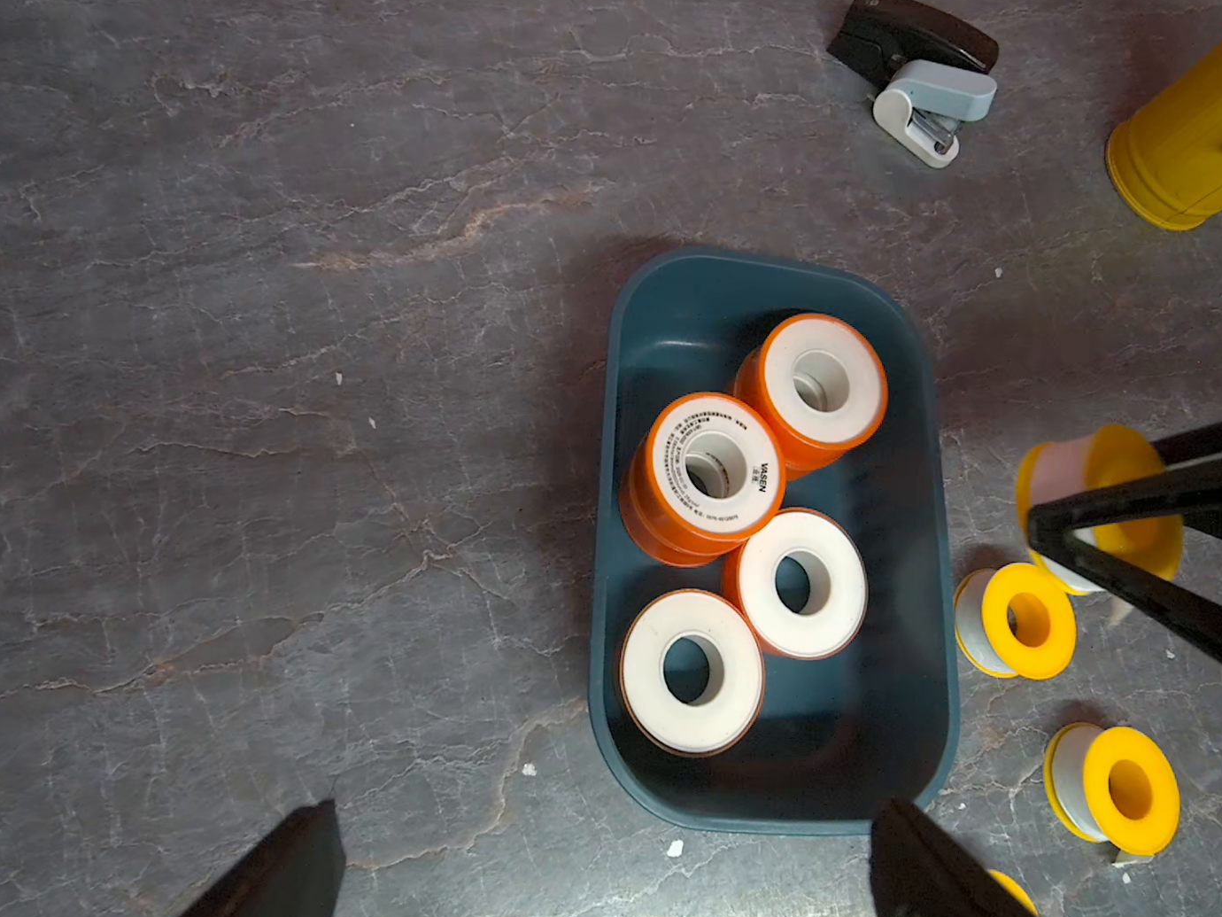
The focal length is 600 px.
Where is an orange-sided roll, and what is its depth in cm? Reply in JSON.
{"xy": [811, 380], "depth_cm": 31.9}
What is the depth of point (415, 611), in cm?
29.6
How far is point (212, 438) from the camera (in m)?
0.30
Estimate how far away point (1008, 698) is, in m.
0.34
